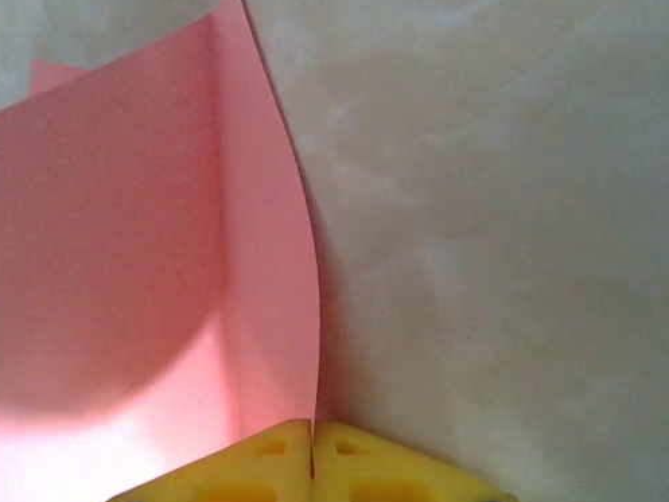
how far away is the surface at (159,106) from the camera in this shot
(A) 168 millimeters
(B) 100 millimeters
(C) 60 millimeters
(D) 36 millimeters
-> B
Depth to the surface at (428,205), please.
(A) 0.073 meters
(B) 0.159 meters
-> A
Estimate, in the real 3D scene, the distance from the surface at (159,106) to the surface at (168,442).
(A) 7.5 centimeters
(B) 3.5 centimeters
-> A
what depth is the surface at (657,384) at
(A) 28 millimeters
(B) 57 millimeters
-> B
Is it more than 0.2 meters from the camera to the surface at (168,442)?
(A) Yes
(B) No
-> B
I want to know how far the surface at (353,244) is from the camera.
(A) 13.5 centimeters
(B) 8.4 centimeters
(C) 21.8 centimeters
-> B
